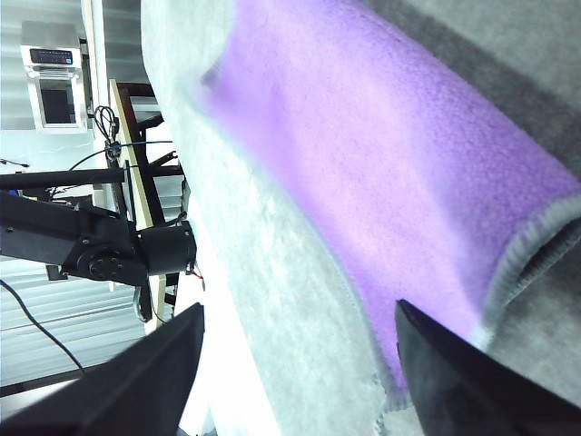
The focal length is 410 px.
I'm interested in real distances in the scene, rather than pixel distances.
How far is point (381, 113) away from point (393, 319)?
0.271 feet

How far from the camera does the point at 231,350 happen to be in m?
0.430

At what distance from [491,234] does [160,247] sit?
0.472 m

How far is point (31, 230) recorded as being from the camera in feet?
1.391

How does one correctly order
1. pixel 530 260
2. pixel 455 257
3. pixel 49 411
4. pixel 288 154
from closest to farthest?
pixel 49 411 < pixel 530 260 < pixel 455 257 < pixel 288 154

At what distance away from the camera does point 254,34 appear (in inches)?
10.06

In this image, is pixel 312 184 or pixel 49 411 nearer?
pixel 49 411

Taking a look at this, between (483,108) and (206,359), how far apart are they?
0.502m

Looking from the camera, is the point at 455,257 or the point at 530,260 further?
the point at 455,257

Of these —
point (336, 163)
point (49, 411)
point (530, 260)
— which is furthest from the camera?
point (336, 163)

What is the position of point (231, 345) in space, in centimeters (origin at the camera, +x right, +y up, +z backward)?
(-7.1, -13.5, -43.2)

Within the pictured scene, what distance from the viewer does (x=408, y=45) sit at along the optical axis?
148 millimetres

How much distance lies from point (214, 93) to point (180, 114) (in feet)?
0.708

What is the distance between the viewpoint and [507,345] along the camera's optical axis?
0.137m

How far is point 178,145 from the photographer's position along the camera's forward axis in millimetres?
548

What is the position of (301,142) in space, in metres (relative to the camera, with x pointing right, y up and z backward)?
(0.002, 0.042, -0.231)

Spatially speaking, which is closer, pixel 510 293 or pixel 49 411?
pixel 49 411

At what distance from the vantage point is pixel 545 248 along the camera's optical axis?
0.111 metres

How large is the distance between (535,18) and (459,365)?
0.099 metres

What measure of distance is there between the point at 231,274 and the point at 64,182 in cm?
95.8

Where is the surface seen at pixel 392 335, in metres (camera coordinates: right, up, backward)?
(0.038, -0.048, -0.167)

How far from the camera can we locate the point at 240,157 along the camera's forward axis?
347 millimetres

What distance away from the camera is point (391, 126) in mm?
156
